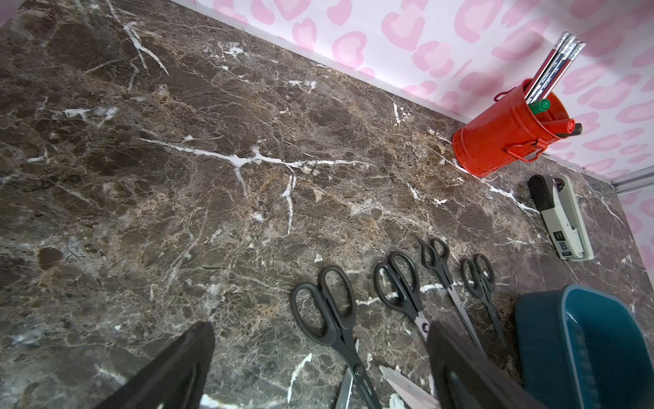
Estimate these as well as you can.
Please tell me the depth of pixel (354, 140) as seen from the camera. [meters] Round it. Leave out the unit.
0.34
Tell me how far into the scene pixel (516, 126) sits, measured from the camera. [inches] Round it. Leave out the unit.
12
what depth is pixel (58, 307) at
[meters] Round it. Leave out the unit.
0.18
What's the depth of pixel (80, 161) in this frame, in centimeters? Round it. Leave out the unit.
22
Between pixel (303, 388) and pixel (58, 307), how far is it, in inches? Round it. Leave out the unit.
9
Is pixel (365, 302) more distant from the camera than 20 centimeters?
yes
